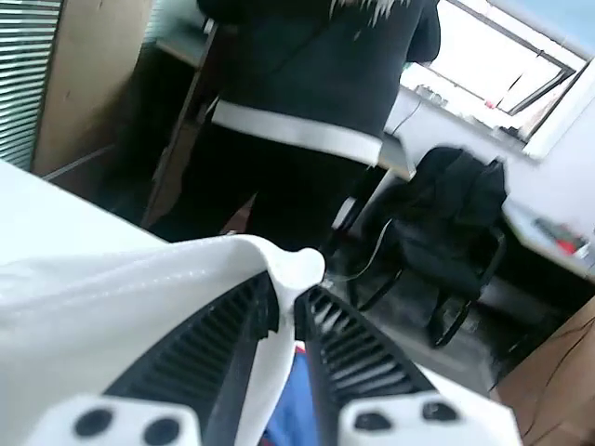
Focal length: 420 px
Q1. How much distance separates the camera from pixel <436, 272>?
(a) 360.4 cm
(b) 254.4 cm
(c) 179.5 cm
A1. c

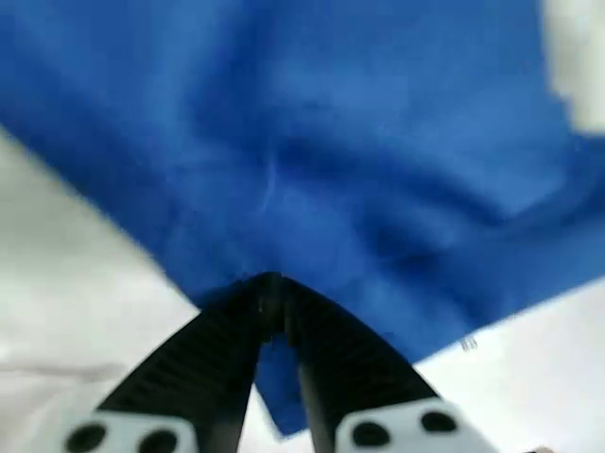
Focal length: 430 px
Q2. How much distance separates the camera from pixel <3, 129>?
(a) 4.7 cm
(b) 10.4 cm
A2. b

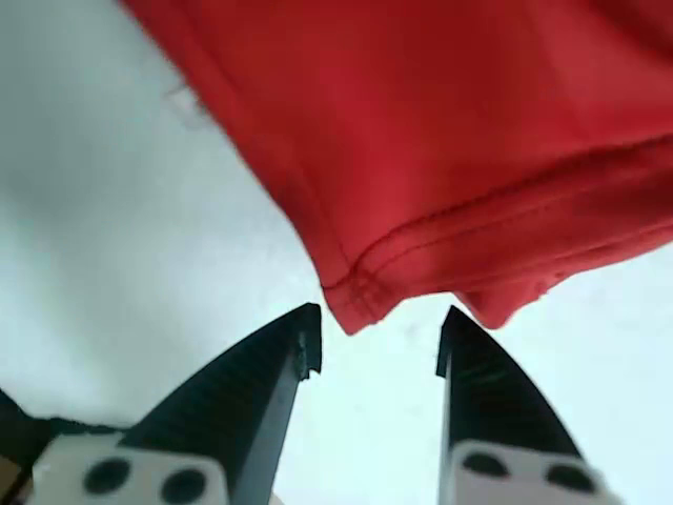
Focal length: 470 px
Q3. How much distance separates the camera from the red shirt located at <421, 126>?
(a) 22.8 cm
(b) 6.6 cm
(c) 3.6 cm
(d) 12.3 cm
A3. d

